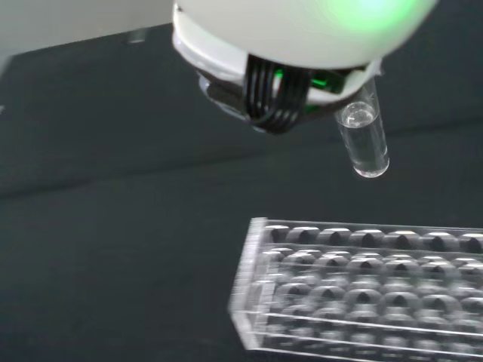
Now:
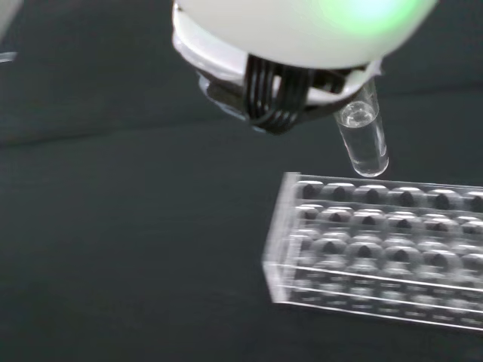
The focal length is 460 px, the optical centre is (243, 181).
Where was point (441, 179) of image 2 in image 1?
[435, 218]
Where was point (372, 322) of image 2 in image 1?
out of view
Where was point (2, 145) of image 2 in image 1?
out of view
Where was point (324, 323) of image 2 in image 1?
out of view
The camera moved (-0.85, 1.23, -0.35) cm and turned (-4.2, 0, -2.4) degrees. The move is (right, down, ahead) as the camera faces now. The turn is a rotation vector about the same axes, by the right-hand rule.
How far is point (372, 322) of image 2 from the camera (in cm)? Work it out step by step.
Match in image 1: out of view, so can't triangulate
Estimated depth: about 35.4 cm
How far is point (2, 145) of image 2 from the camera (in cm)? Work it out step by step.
Match in image 1: out of view, so can't triangulate
Estimated depth: about 55.6 cm
